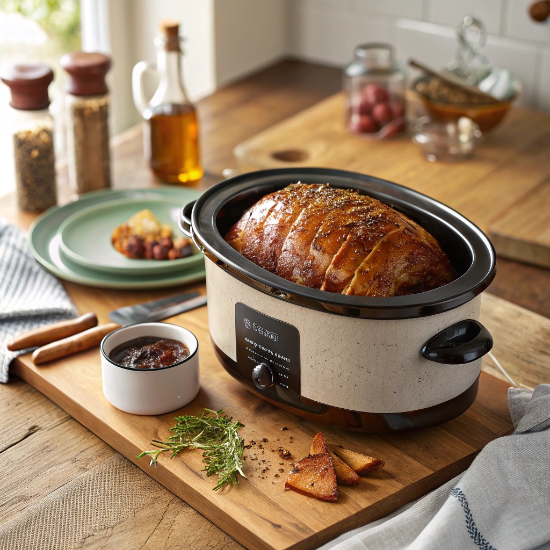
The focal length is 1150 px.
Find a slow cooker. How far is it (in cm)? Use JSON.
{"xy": [342, 328], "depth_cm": 114.0}
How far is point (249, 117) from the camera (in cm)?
206.2
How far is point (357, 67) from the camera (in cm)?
192.1
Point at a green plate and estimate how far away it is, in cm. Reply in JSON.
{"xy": [94, 277], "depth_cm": 150.9}
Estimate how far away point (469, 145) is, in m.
1.801
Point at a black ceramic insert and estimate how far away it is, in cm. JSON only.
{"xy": [391, 194], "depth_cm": 130.8}
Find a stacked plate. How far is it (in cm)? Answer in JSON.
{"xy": [94, 248], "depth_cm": 157.4}
